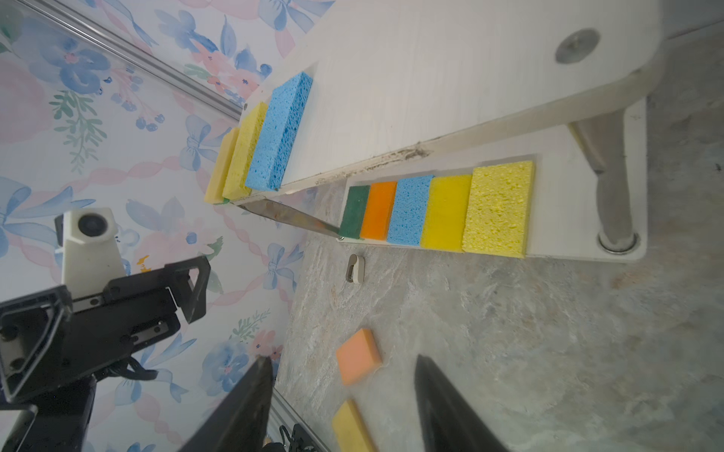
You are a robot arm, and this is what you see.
### When you look at this photo, can you tell me which of the two, the blue sponge seen at <277, 135> or the pale yellow sponge seen at <501, 187>, is positioned farther away from the camera that took it?
The pale yellow sponge

### how long is the pale yellow sponge seen at <501, 187>
Measure in mm.
121 mm

